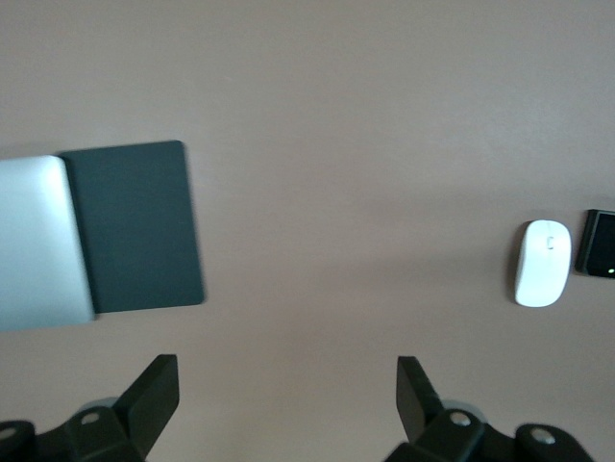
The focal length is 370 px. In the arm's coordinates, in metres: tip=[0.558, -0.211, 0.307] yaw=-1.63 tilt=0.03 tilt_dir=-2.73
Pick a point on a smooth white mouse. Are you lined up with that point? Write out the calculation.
Smooth white mouse: pixel (543, 269)
Going straight down, the gripper lands at: (298, 255)
Gap right in the picture ≈ 0.303 m
Gap up in the picture ≈ -0.019 m
Picture right, in the arm's axes = (cos(yaw), sin(yaw)) = (cos(-1.63), sin(-1.63)) = (-0.059, -0.998)
Picture up, in the arm's axes = (-sin(yaw), cos(yaw)) = (0.998, -0.059)
Move = gap right * picture right + gap up * picture up = 0.303 * (-0.059, -0.998) + (-0.019) * (0.998, -0.059) = (-0.037, -0.301) m
Target = tip + move = (0.558, -0.211) + (-0.037, -0.301) = (0.521, -0.512) m
Length of the move = sqrt((-0.037)^2 + (-0.301)^2) = 0.303 m
Lined up (within 0.02 m)? 0.303 >= 0.02, so no
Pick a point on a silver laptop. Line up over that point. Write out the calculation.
Silver laptop: pixel (43, 278)
Going straight down, the gripper lands at: (298, 255)
Gap right in the picture ≈ -0.322 m
Gap up in the picture ≈ -0.021 m
Picture right, in the arm's axes = (cos(yaw), sin(yaw)) = (cos(-1.63), sin(-1.63)) = (-0.059, -0.998)
Picture up, in the arm's axes = (-sin(yaw), cos(yaw)) = (0.998, -0.059)
Move = gap right * picture right + gap up * picture up = -0.322 * (-0.059, -0.998) + (-0.021) * (0.998, -0.059) = (-0.002, 0.323) m
Target = tip + move = (0.558, -0.211) + (-0.002, 0.323) = (0.556, 0.112) m
Length of the move = sqrt((-0.002)^2 + 0.323^2) = 0.323 m
Lined up before the move (within 0.02 m)? 0.323 >= 0.02, so no
